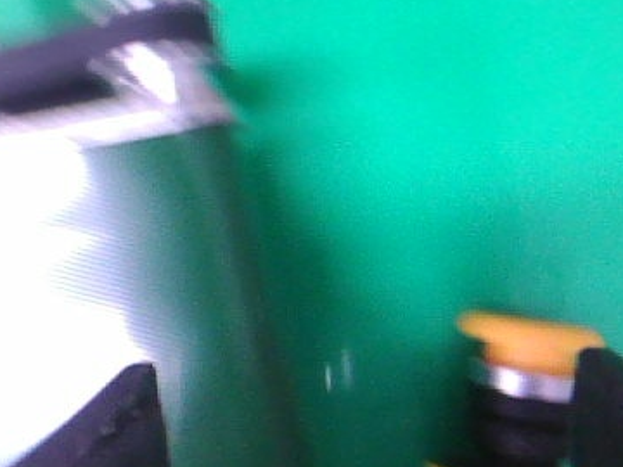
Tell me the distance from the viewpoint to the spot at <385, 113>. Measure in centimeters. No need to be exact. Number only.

25

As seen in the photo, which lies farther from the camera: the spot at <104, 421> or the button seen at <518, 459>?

button seen at <518, 459>

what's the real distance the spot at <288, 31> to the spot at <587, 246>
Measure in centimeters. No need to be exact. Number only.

11

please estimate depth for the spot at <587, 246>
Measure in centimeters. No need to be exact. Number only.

25

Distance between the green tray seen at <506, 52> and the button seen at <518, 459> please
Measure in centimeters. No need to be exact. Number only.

12

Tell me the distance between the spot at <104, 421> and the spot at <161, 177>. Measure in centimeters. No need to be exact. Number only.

8

